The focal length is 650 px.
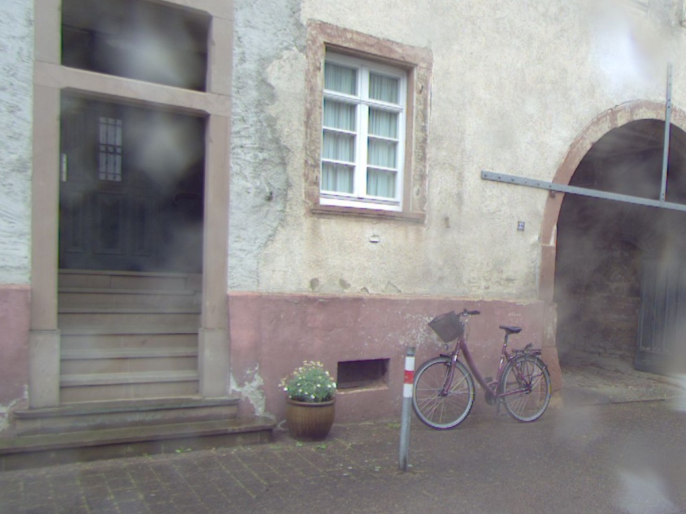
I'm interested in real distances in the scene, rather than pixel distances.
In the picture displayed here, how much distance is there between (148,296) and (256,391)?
174 cm

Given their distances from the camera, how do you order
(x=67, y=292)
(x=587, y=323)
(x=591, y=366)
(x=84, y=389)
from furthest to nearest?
(x=587, y=323) > (x=591, y=366) > (x=67, y=292) > (x=84, y=389)

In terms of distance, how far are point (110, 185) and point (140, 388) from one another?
96.5 inches

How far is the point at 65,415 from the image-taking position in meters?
5.30

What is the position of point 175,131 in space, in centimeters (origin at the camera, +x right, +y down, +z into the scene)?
(-182, -132, 764)

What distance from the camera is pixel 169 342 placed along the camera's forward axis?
21.2 ft

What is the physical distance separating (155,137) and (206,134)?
1.84 metres

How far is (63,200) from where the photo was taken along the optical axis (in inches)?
282

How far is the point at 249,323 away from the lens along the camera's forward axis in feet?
19.7

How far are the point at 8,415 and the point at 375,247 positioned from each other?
11.2 feet

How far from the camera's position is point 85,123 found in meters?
7.35

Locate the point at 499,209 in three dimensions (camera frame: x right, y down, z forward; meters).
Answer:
(1.79, -0.53, 7.31)

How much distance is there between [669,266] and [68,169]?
874 centimetres

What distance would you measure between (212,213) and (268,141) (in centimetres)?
80

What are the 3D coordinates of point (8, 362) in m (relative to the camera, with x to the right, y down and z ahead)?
(-2.47, 0.78, 5.22)

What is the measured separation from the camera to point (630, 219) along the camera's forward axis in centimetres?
1098

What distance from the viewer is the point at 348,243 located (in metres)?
6.48

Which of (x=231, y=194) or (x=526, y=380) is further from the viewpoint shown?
(x=526, y=380)

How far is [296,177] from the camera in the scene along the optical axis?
246 inches

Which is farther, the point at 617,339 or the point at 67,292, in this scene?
the point at 617,339

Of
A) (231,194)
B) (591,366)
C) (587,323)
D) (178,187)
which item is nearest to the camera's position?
(231,194)

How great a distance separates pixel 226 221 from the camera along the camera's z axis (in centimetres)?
601

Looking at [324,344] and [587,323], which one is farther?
[587,323]
